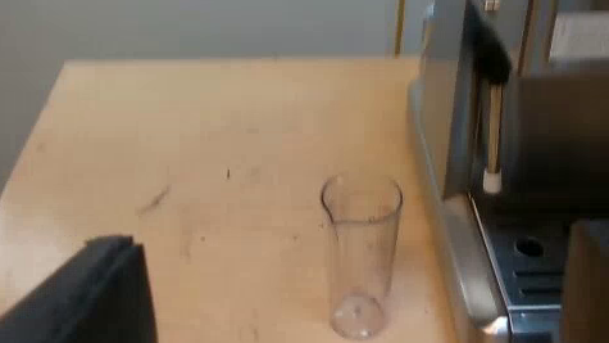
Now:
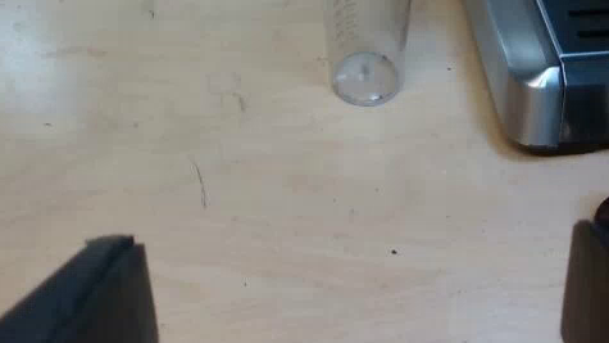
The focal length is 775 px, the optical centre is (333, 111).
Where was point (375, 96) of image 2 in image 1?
[364, 332]
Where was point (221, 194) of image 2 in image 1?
out of view
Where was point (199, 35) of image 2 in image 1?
[224, 274]
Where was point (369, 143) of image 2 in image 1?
out of view
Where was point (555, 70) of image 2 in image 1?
[504, 319]
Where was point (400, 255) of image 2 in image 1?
out of view
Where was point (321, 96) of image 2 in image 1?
[321, 331]
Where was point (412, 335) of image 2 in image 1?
out of view
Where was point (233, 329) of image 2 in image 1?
out of view
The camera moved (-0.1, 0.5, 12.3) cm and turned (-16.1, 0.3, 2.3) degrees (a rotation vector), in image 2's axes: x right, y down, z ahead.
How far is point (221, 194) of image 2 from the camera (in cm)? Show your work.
Match in image 1: out of view, so can't triangulate
Depth by eye: about 39.4 cm
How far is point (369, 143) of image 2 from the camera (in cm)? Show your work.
Match in image 1: out of view, so can't triangulate
Depth by eye: about 41.4 cm
